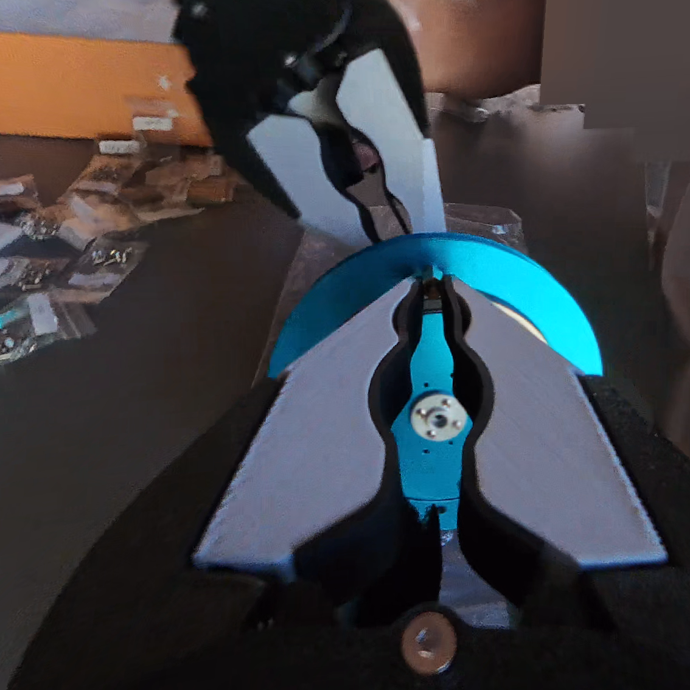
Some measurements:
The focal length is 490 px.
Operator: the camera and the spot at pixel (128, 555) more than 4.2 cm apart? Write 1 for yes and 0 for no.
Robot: 1
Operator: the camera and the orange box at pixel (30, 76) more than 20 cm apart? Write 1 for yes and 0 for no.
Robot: 1
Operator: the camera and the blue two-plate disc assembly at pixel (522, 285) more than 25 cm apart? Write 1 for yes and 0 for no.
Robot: 0
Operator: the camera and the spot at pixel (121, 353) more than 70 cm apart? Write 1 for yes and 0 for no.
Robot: 0
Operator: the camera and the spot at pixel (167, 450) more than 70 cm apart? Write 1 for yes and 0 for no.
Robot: 0
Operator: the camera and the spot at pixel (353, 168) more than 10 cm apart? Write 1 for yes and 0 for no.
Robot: 1
